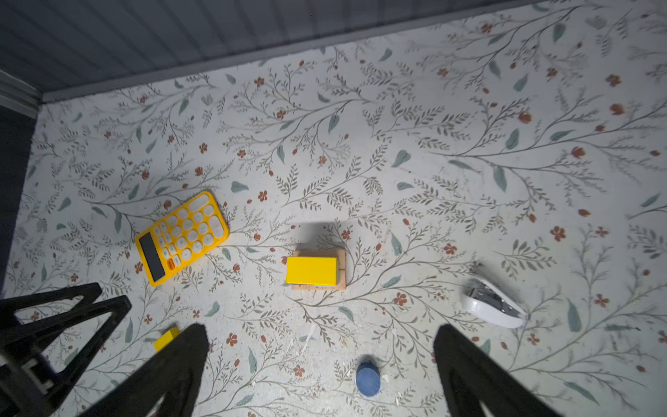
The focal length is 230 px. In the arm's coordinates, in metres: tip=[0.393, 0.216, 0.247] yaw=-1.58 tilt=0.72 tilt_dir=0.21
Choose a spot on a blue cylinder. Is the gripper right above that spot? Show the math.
Blue cylinder: pixel (367, 379)
Going straight down, the gripper lands at: (351, 284)
Error right in the image: about 0.017 m
Error up in the image: about -0.102 m
Image right, in the arm's axes = (cos(yaw), sin(yaw)) = (cos(-1.58), sin(-1.58)) = (-0.009, -1.000)
Image up, in the arm's axes = (-sin(yaw), cos(yaw)) = (1.000, -0.009)
Move = error right * image right + error up * image up = 0.017 * (-0.009, -1.000) + (-0.102) * (1.000, -0.009) = (-0.102, -0.016) m
Target = tip + move = (0.393, 0.216) + (-0.102, -0.016) = (0.291, 0.200) m
Length of the move = sqrt((-0.102)^2 + (-0.016)^2) = 0.103 m
Lined up (within 0.02 m)? 0.103 >= 0.02, so no
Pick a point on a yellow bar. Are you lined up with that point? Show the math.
Yellow bar: pixel (311, 270)
Going straight down, the gripper lands at: (351, 284)
Error right in the image: about -0.044 m
Error up in the image: about 0.020 m
Image right, in the arm's axes = (cos(yaw), sin(yaw)) = (cos(-1.58), sin(-1.58)) = (-0.009, -1.000)
Image up, in the arm's axes = (-sin(yaw), cos(yaw)) = (1.000, -0.009)
Move = error right * image right + error up * image up = -0.044 * (-0.009, -1.000) + 0.020 * (1.000, -0.009) = (0.020, 0.044) m
Target = tip + move = (0.393, 0.216) + (0.020, 0.044) = (0.413, 0.260) m
Length of the move = sqrt(0.020^2 + 0.044^2) = 0.048 m
Lined up (within 0.02 m)? 0.048 >= 0.02, so no
